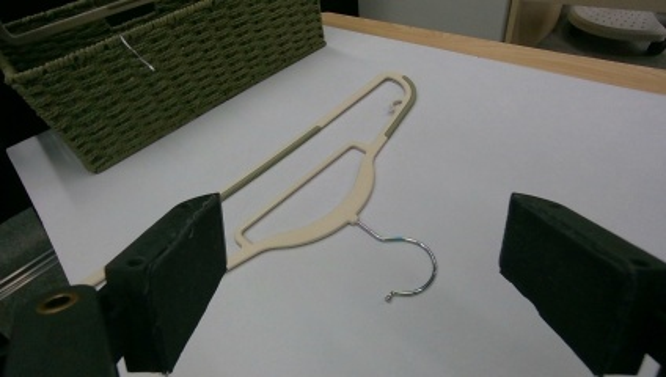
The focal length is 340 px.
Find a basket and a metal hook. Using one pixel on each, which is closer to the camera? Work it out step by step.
Basket: pixel (214, 44), depth ≈ 41.8 cm
Metal hook: pixel (406, 294), depth ≈ 23.0 cm
Comparison: 23.0 < 41.8
Closer to the camera: metal hook
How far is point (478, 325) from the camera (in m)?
0.208
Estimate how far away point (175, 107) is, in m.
0.415
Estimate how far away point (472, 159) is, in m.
0.310
